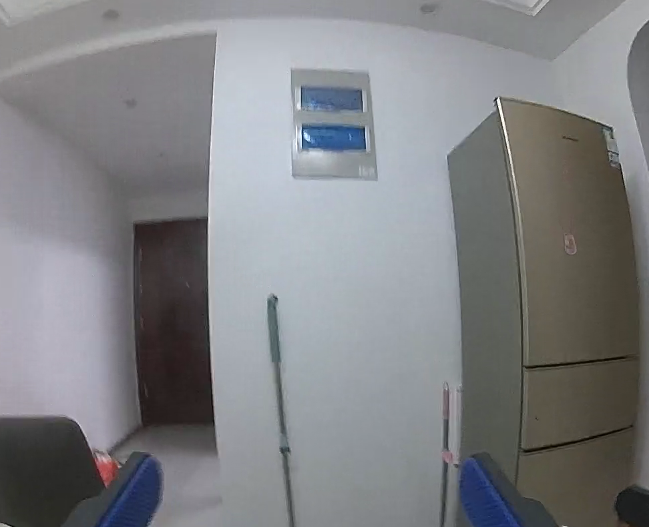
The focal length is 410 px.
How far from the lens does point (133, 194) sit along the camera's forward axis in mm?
4084

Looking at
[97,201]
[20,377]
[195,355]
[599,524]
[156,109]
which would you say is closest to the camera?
[599,524]

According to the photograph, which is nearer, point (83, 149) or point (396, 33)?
point (396, 33)

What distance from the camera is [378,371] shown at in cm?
148.0

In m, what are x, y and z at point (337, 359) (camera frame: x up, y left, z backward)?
(-0.351, -0.048, -1.470)

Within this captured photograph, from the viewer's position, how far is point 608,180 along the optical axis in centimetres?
115.2

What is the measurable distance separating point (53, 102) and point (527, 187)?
8.102 feet

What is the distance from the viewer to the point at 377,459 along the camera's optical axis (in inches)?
56.05

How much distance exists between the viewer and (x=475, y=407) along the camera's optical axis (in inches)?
53.88

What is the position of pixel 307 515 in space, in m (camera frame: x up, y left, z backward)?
(-0.959, 0.061, -1.356)

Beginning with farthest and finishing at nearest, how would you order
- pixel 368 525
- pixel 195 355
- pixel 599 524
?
1. pixel 195 355
2. pixel 368 525
3. pixel 599 524

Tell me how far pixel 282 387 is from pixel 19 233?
185.5 cm

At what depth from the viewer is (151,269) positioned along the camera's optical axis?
404.7 cm

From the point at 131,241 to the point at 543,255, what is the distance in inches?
157.10

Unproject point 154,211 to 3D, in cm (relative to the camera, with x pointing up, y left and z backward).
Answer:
(61.9, 180.4, -414.3)

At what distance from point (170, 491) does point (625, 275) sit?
2.808 metres

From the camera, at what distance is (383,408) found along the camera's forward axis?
1459 millimetres

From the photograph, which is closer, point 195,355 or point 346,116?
point 346,116

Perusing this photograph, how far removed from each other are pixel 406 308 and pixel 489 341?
35.4 centimetres

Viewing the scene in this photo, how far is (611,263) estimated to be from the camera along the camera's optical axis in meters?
1.108

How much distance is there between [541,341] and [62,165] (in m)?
3.056

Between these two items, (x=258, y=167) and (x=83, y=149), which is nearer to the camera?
(x=258, y=167)

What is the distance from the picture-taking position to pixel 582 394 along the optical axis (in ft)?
3.407
